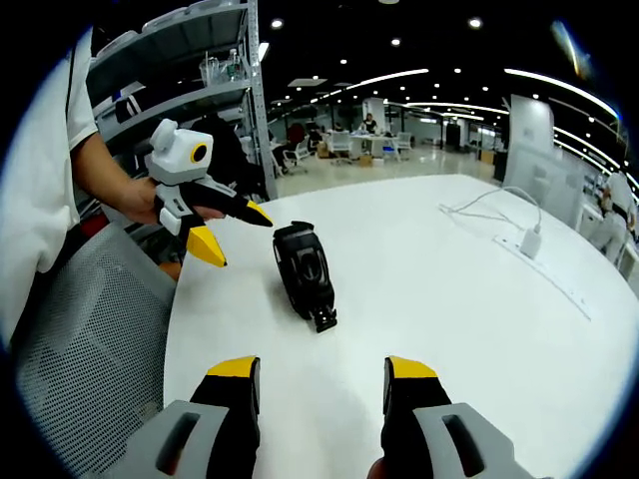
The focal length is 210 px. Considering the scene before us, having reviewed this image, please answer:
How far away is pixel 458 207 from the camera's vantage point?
0.44m

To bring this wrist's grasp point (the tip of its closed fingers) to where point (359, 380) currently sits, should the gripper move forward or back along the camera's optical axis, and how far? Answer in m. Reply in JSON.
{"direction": "forward", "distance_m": 0.031}

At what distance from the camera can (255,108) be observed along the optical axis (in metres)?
0.78

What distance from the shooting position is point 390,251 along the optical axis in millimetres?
307

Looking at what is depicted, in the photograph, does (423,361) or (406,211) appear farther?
(406,211)

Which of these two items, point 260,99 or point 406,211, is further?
point 260,99

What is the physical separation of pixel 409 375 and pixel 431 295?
6.86 inches

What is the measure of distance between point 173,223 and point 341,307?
20.4 cm

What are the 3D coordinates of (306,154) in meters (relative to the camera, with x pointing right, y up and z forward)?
(-0.370, 2.271, 4.465)

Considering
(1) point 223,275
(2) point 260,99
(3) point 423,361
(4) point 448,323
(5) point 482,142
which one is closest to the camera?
(3) point 423,361

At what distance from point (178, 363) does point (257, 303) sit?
0.417 ft

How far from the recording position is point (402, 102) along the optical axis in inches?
170.60

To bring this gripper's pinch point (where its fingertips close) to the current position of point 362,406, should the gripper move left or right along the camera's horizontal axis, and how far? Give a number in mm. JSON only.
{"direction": "right", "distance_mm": 29}

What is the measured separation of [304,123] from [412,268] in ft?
18.94

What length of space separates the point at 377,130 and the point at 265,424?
570.8 cm

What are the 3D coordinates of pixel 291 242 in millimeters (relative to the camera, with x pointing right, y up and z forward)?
(-32, 11, 217)

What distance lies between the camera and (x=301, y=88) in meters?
4.33

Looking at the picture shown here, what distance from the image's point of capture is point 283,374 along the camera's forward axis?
0.543 feet

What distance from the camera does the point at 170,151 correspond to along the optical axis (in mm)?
173

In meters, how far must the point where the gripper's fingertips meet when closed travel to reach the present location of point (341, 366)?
0.06

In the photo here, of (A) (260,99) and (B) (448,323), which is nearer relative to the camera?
(B) (448,323)

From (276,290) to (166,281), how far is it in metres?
0.21

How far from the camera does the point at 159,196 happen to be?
17.9cm

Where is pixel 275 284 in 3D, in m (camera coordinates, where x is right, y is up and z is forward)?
(-0.065, -0.043, 0.284)

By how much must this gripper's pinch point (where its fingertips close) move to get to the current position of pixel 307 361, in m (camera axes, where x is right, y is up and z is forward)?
(-0.018, -0.038, 0.051)

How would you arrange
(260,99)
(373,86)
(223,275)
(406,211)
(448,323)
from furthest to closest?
(373,86) > (260,99) > (406,211) > (223,275) > (448,323)

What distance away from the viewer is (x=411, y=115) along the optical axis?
176.56 inches
